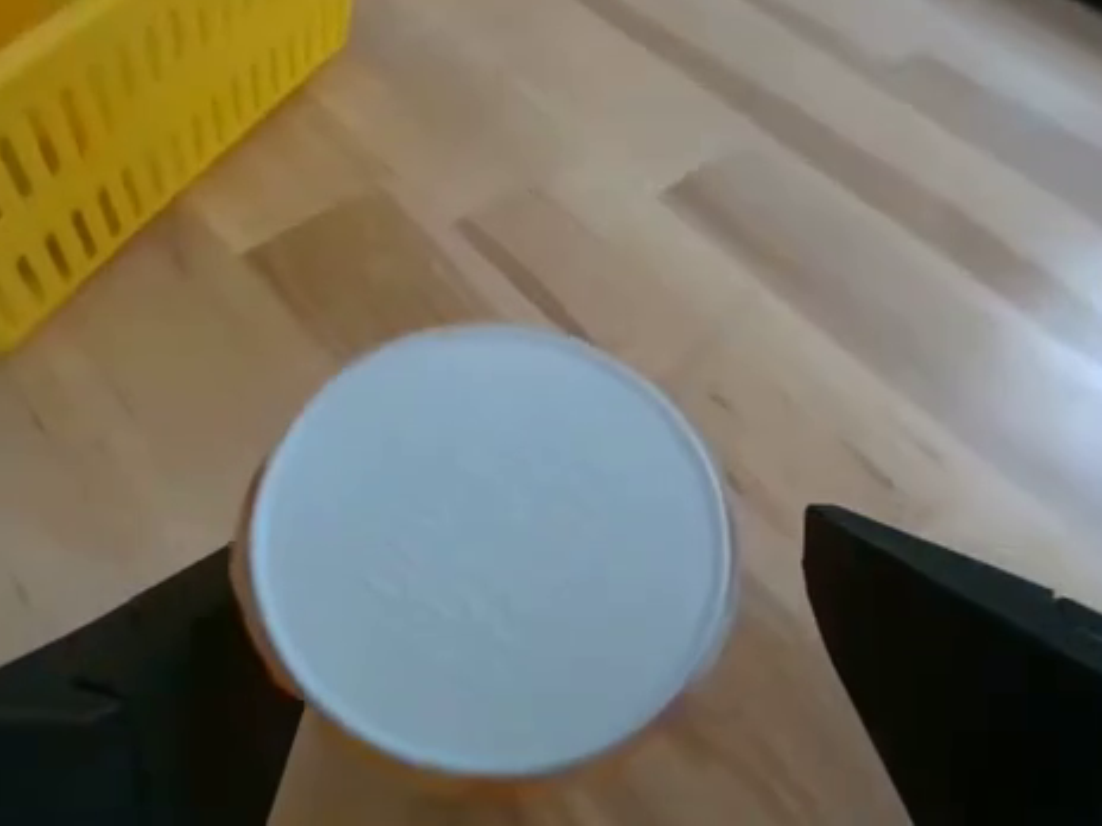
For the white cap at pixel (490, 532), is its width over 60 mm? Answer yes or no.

no

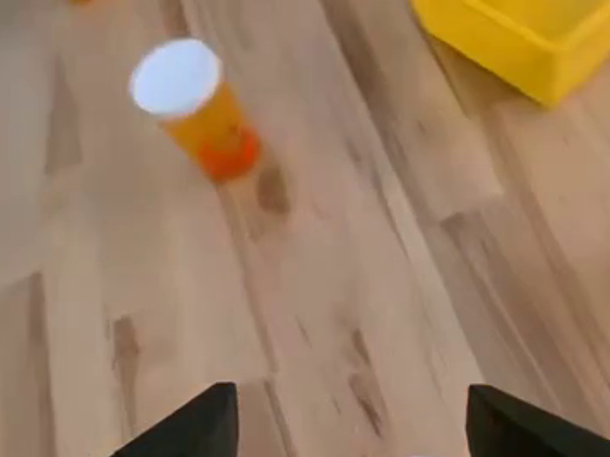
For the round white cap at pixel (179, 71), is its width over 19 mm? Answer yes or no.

yes

